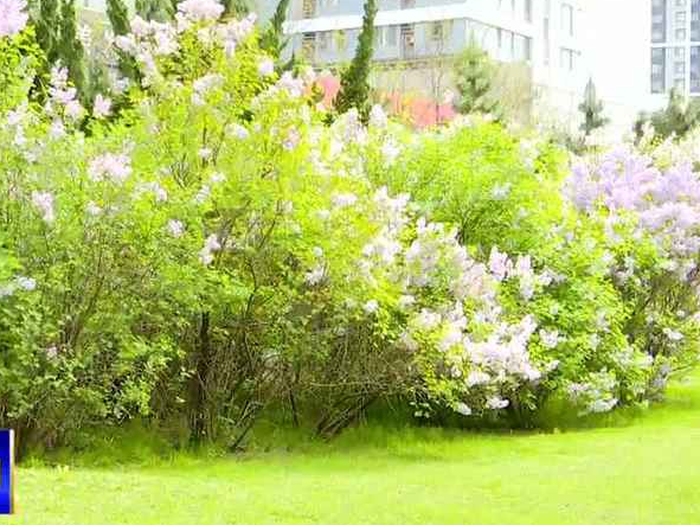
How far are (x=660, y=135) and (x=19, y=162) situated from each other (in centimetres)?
2674

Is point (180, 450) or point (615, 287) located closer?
point (180, 450)

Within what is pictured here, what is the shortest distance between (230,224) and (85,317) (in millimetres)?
1953

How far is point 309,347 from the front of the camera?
14.6m

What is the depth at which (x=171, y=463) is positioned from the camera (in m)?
13.5

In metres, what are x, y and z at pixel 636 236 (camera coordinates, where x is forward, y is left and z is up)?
(18.91, -3.74, 0.34)

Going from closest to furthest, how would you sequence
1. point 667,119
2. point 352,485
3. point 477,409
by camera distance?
1. point 352,485
2. point 477,409
3. point 667,119

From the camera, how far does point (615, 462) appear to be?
46.0 feet

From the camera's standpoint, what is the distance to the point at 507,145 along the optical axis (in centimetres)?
1772

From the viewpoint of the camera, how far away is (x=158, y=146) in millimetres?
13750

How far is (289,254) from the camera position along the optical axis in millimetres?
14506

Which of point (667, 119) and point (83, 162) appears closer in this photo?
point (83, 162)

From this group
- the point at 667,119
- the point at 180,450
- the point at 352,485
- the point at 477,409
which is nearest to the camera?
the point at 352,485

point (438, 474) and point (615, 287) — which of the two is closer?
point (438, 474)

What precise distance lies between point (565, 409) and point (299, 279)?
5.66 metres

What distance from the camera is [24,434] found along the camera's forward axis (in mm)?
12829

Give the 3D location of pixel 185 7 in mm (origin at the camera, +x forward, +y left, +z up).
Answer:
(14032, 1605, 2482)

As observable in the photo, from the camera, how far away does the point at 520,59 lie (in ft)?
165

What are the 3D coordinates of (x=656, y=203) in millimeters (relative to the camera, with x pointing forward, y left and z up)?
(20224, -4279, 826)

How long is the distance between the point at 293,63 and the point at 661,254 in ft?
29.6

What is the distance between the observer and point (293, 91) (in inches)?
543

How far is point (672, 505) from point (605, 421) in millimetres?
7526

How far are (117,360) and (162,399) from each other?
1.75 metres
